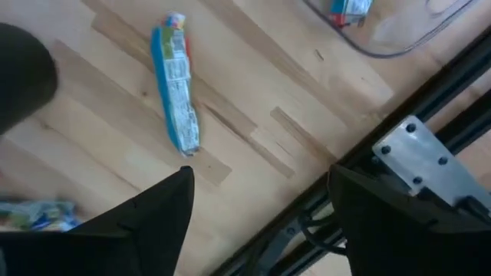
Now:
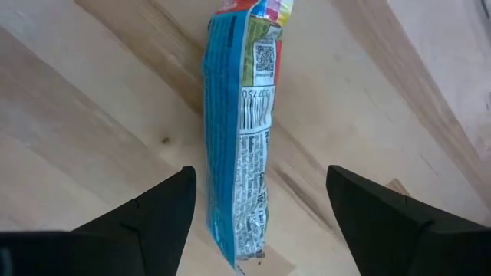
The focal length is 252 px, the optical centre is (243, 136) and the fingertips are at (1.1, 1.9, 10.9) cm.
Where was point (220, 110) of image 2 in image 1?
[160, 70]
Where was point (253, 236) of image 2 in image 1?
[191, 139]
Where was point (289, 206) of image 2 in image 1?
[217, 127]
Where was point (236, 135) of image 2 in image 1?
[167, 81]
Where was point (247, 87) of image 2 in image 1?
[170, 59]
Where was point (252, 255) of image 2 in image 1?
[192, 150]
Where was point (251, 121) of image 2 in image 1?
[175, 75]
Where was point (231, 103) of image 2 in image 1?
[163, 67]
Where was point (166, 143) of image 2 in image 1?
[145, 95]
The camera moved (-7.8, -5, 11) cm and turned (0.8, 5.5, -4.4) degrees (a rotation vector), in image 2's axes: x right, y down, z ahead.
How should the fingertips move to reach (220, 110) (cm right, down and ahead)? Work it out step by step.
Match in image 1: (160, 70)
Lens distortion: small
With the camera's turn undone = (160, 70) rotated by (-0.8, -5.5, 4.4) degrees = (138, 64)
Shift in x = 138 - 220 = -82 px
Pixels from centre = 138 - 243 = -105 px
Depth = (focal length × move right - pixels from centre × move ahead) / shift = (252 × (-7.8) - (-105) × 11) / (-82) = (-1965.6 - (-1155)) / (-82) = -810.6 / (-82) = 9.9 cm
Right of the camera = (x - centre x) × depth / focal length = (220 - 243) × 9.9 / 252 = -0.9 cm
Down from the camera = (y - centre y) × depth / focal length = (110 - 136) × 9.9 / 252 = -1.0 cm
From the fingertips = (right, down, depth) - fingertips = (-0.9, -1.0, 9.9) - (1.1, 1.9, 10.9) = (-2.0, -2.9, -1.0) cm
Between the fingers? no
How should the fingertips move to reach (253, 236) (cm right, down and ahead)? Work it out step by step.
Match in image 1: (191, 139)
Lens distortion: small
With the camera's turn undone = (191, 139) rotated by (-0.8, -5.5, 4.4) degrees = (165, 138)
Shift in y = 138 - 236 = -98 px
Pixels from centre = 138 - 136 = 2 px
Depth = (focal length × move down - pixels from centre × move ahead) / shift = (252 × (-5) - 2 × 11) / (-98) = (-1260 - 22) / (-98) = -1282 / (-98) = 13.1 cm
Right of the camera = (x - centre x) × depth / focal length = (253 - 243) × 13.1 / 252 = 0.5 cm
Down from the camera = (y - centre y) × depth / focal length = (236 - 136) × 13.1 / 252 = 5.2 cm
From the fingertips = (right, down, depth) - fingertips = (0.5, 5.2, 13.1) - (1.1, 1.9, 10.9) = (-0.6, 3.3, 2.2) cm
Between the fingers? no
